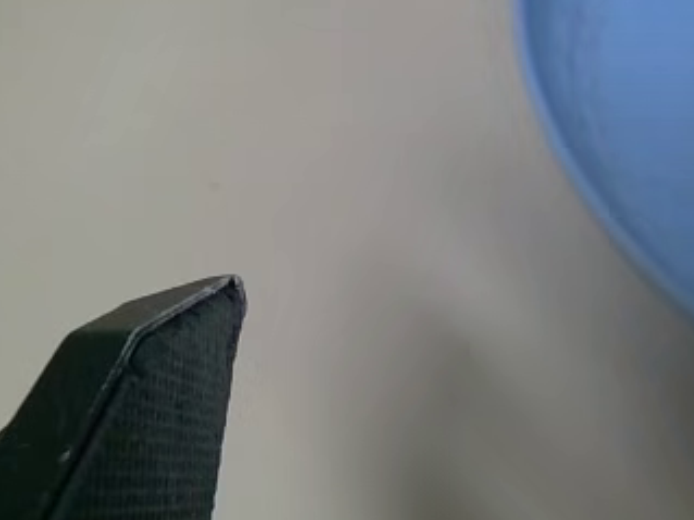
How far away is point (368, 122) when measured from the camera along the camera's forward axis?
0.627 feet

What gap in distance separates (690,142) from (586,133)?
2.4cm

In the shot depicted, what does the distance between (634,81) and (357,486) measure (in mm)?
106

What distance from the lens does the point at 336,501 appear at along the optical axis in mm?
149

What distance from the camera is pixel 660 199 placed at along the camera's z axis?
0.551 ft

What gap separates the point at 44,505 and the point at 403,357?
0.347ft

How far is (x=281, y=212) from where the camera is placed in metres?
0.181

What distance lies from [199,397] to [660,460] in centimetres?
9.6

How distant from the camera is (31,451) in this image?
0.066 meters

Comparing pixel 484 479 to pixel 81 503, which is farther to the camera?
pixel 484 479

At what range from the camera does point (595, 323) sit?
16.3 centimetres

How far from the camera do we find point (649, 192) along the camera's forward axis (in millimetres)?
169

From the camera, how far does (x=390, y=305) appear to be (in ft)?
0.554

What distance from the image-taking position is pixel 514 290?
0.168 m

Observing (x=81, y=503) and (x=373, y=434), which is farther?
(x=373, y=434)

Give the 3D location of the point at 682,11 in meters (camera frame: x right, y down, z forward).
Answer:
(0.080, -0.060, 0.197)

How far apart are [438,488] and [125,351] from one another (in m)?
0.089

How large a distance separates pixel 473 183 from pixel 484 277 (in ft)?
0.072

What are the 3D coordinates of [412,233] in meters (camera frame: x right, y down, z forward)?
(0.014, -0.005, 0.176)

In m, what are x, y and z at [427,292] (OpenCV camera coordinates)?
(0.016, 0.006, 0.170)
